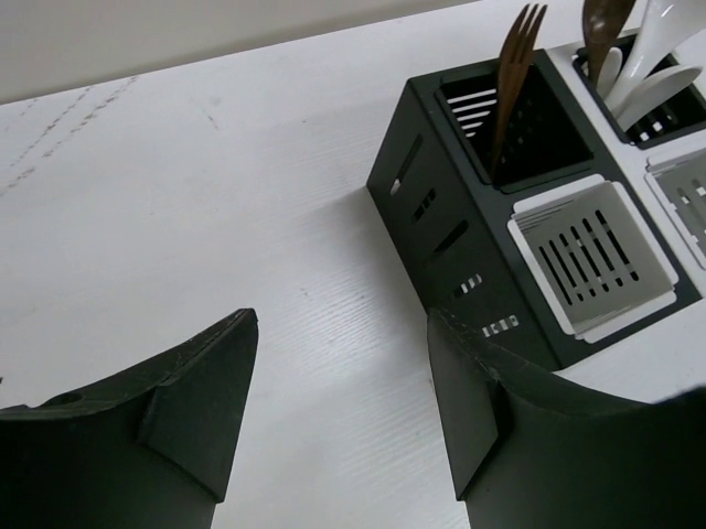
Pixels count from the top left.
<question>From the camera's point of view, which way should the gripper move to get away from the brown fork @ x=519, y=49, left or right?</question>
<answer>left</answer>
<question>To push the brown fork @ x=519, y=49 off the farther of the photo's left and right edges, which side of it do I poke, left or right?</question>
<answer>right</answer>
